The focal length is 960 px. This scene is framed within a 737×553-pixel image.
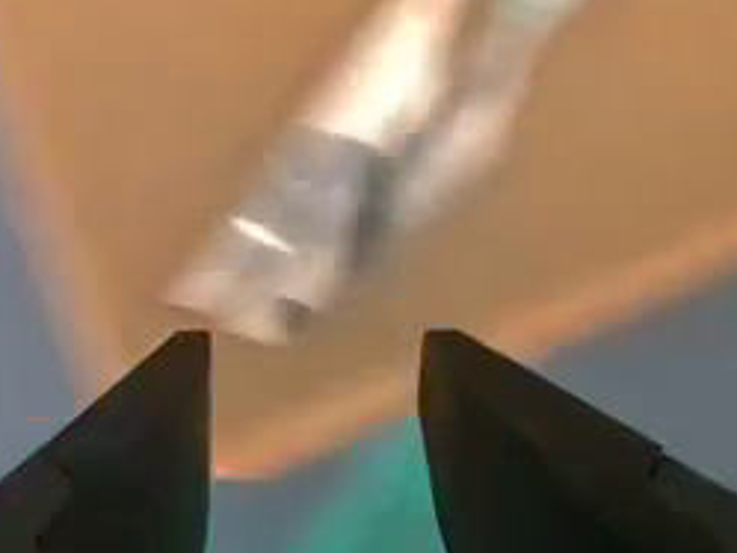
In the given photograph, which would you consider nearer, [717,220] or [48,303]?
[48,303]

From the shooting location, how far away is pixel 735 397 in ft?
0.830

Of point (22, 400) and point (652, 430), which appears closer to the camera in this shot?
point (22, 400)

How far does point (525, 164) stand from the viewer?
0.828 feet

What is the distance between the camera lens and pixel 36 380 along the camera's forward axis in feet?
0.706

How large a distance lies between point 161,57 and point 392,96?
6.0cm

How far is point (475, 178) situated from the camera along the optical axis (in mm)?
247

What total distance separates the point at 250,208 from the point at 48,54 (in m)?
0.064

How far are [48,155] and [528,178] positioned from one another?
121mm

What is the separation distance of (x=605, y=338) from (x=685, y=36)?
0.288 ft

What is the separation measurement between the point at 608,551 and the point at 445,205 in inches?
7.00

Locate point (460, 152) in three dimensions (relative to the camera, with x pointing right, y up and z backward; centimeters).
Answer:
(2.2, 3.2, -24.6)

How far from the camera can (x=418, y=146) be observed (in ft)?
0.799

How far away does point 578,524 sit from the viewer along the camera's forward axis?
7.3cm

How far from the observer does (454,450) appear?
98 millimetres

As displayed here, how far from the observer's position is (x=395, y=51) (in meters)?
0.247

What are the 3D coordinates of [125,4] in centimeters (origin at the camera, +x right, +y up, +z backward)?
(-6.3, 7.0, -23.7)

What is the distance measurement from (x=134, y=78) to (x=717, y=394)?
0.164 metres

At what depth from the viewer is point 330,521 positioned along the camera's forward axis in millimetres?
224

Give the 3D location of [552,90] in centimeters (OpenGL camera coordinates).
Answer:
(4.7, 4.9, -25.8)

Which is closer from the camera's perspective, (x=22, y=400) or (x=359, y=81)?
(x=22, y=400)
